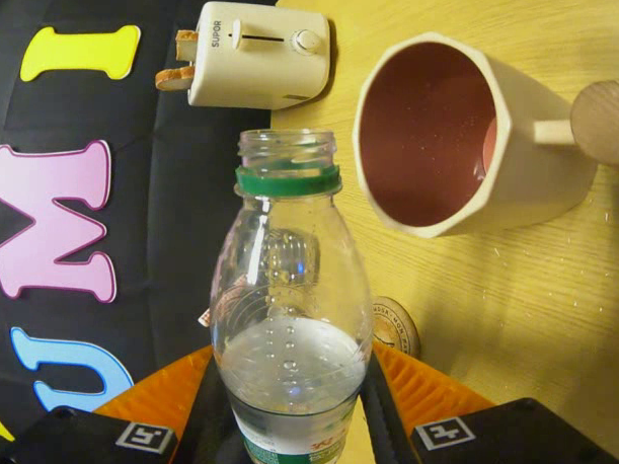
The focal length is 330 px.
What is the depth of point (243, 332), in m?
0.095
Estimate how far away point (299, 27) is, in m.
0.318
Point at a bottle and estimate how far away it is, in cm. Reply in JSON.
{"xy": [291, 289], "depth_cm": 9.3}
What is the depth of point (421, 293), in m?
0.266
